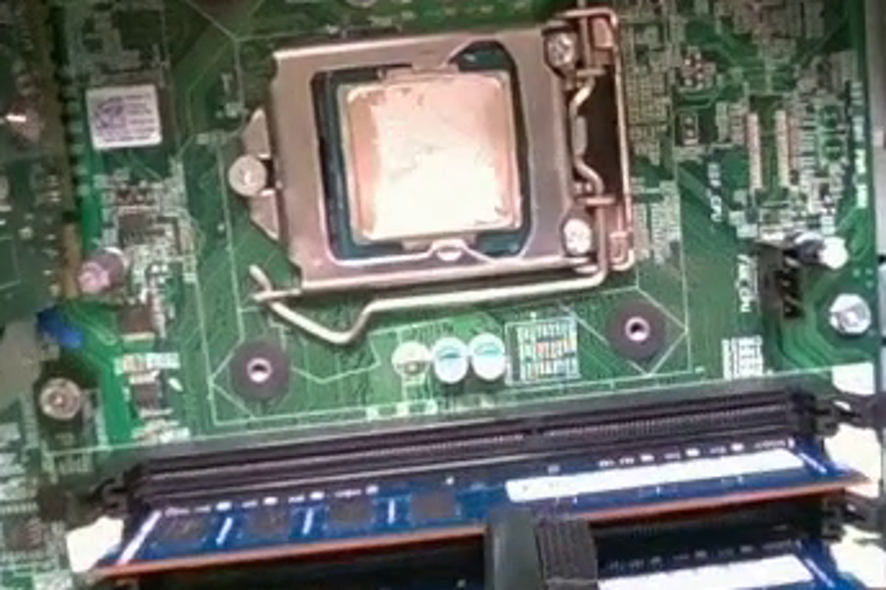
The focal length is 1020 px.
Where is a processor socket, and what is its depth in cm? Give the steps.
Pixel: (415, 161)
Endpoints: (248, 203), (624, 155)
Span in pixels = sqrt((624 - 248)^2 + (203 - 155)^2) = 379 px
Real span ≈ 7.3 cm
Depth = focal length * real span / span in pixels = 1020 * 7.3 / 379 = 19.6 cm
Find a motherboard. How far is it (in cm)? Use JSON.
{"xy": [312, 50], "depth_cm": 19.0}
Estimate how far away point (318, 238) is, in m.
0.194
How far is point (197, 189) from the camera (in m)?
0.195
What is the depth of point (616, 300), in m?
0.202
